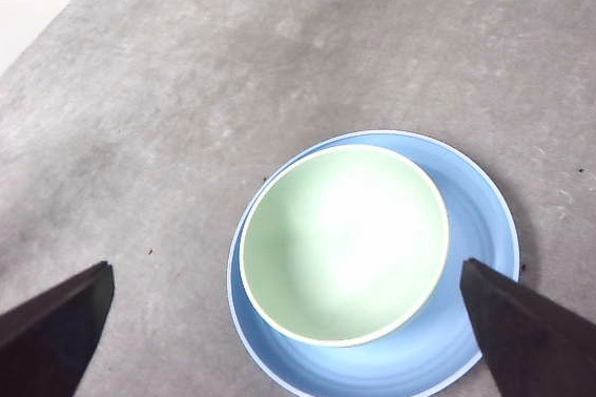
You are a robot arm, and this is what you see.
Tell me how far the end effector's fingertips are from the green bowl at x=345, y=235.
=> 21.9 cm
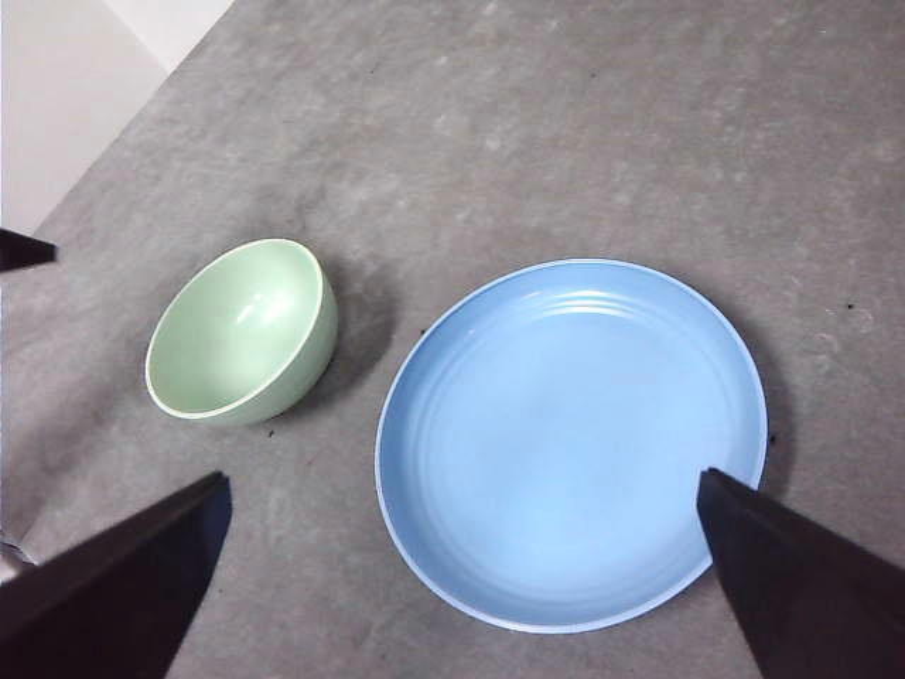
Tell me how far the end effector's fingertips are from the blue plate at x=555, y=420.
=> 22.7 cm
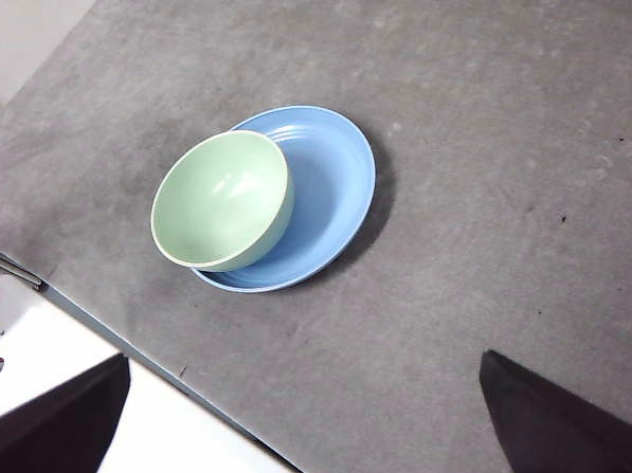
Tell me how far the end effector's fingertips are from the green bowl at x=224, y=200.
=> 37.1 cm
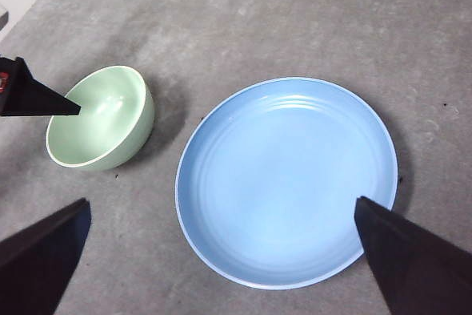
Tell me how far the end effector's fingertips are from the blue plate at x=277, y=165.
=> 22.8 cm
